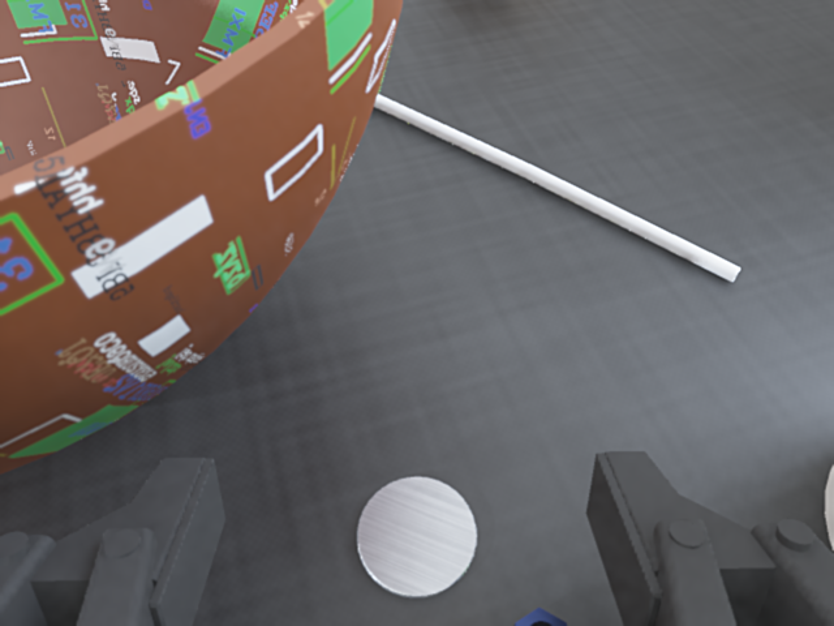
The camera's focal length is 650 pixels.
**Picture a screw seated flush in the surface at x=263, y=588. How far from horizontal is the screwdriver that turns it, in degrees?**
90

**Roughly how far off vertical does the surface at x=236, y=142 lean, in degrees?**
6

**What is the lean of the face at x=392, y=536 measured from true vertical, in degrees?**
90

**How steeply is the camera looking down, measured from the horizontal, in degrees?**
52

